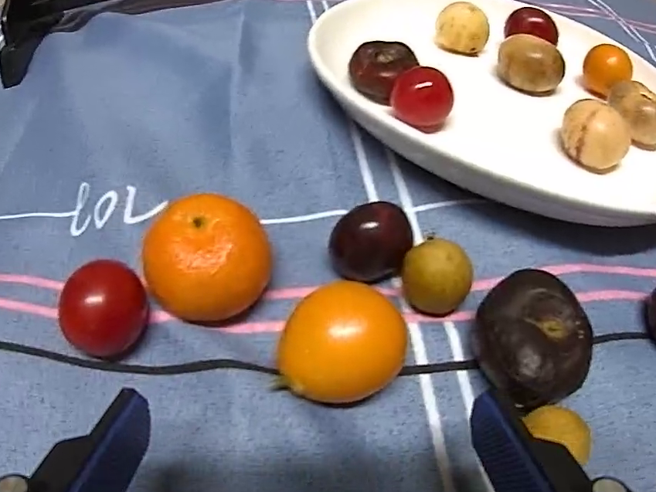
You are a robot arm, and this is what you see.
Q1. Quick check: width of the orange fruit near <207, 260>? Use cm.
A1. 4.3 cm

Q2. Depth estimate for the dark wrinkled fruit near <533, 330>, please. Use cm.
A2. 13.6 cm

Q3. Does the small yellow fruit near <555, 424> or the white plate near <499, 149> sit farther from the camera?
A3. The white plate

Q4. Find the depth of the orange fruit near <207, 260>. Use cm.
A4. 14.7 cm

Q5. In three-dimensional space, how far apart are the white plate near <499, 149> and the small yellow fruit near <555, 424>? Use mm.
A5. 150 mm

